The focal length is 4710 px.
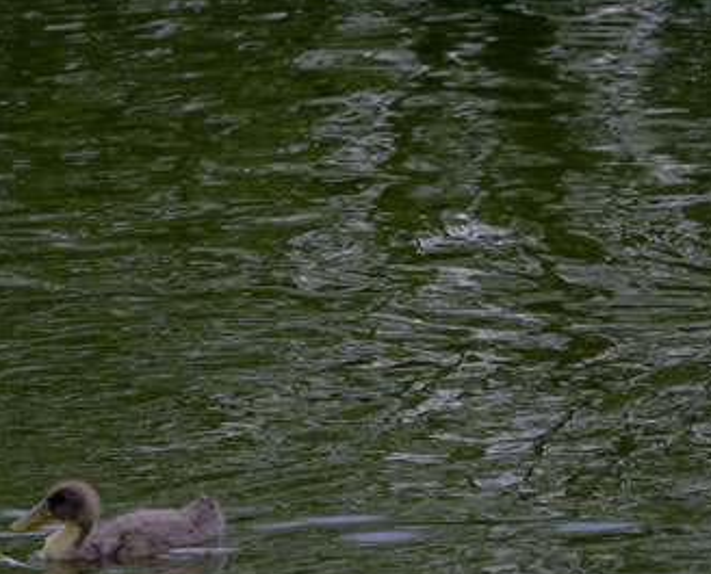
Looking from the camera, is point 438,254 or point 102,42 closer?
point 438,254

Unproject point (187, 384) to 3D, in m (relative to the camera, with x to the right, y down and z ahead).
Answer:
(-0.50, 0.29, 14.08)

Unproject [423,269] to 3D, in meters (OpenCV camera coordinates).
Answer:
(0.23, -0.06, 15.81)

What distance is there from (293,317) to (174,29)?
624 cm

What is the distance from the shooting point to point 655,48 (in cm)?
2045

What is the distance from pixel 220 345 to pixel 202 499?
2.79 meters

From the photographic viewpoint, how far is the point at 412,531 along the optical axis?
39.4 feet

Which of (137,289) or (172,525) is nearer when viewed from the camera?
(172,525)

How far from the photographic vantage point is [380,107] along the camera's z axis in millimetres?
19196

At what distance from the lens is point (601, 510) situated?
1228cm

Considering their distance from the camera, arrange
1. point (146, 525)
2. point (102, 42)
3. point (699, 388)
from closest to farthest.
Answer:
1. point (146, 525)
2. point (699, 388)
3. point (102, 42)

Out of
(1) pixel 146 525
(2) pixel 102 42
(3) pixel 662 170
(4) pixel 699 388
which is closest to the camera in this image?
(1) pixel 146 525

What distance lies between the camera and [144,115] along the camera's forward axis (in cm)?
1892

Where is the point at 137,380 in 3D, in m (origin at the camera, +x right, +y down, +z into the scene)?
(-0.65, 0.28, 14.15)

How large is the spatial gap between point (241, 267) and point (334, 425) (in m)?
2.57

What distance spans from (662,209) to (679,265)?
3.38 ft

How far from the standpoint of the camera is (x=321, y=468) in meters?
12.8

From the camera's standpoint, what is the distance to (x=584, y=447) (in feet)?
43.0

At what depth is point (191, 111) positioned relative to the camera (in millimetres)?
19010

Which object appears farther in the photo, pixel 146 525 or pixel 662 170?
pixel 662 170

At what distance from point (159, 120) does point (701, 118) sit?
7.08ft

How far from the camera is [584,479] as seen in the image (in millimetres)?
12681

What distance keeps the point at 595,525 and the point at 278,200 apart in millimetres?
5222
